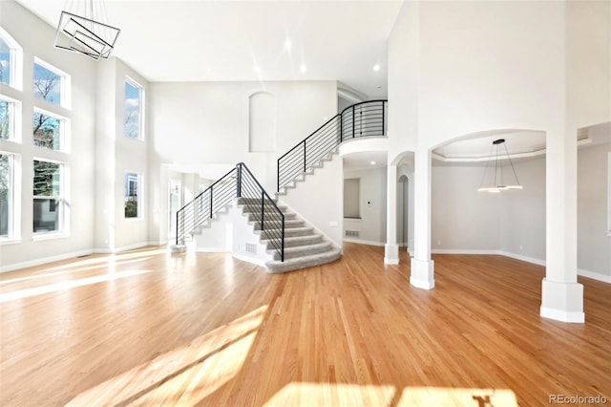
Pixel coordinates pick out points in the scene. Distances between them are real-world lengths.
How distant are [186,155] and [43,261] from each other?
15.3 feet

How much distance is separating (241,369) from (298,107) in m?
8.15

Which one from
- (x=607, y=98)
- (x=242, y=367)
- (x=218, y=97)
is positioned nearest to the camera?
(x=242, y=367)

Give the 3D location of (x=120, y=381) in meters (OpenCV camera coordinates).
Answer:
(-1.45, 1.40, 1.98)

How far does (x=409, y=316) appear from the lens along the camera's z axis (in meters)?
3.22

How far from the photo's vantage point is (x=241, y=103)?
29.1 ft

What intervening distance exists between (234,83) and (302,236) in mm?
5995

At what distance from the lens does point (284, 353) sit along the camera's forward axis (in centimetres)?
238

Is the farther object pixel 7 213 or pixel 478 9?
pixel 7 213

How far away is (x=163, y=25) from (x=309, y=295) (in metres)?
7.07

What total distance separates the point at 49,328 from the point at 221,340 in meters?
2.04

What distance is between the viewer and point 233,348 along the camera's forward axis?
2451 millimetres

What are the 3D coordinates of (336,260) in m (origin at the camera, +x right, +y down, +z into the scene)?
(0.80, 1.47, 6.54)

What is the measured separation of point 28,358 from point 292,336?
7.88 feet

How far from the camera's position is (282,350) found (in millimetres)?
2428

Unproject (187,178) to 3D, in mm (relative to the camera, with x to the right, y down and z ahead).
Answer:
(-5241, -1125, 11203)

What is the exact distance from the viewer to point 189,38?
6.60 m

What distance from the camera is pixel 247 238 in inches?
243

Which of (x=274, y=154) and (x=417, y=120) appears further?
(x=274, y=154)

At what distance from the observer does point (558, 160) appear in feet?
10.7

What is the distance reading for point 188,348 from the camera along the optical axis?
2451 mm

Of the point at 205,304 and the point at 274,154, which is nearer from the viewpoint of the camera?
the point at 205,304

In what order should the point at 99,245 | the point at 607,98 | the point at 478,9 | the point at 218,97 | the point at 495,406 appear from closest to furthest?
the point at 495,406 < the point at 607,98 < the point at 478,9 < the point at 99,245 < the point at 218,97
